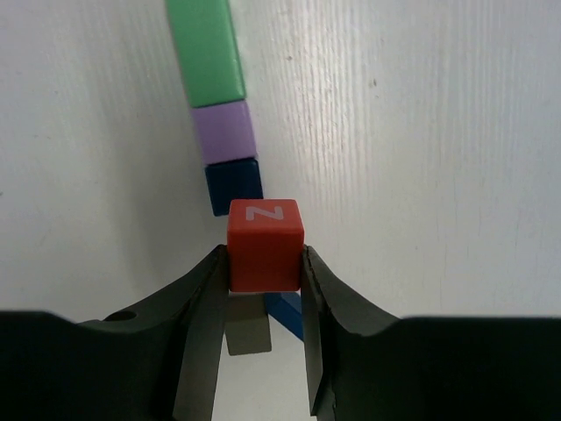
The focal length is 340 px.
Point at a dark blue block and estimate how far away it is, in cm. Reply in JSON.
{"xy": [234, 183], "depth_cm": 19.1}
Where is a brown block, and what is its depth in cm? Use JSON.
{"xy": [247, 333], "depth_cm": 22.4}
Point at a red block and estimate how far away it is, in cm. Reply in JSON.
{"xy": [265, 246], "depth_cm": 13.5}
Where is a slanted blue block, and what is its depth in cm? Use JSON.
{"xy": [285, 314], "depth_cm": 22.1}
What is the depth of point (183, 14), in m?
0.163
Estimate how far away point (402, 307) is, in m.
0.261
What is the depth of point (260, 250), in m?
0.136
